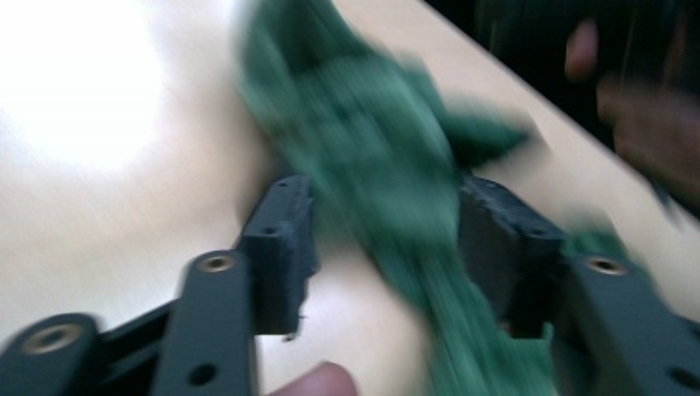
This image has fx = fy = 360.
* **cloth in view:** yes
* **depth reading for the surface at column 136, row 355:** 2.4 in
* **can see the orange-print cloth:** no
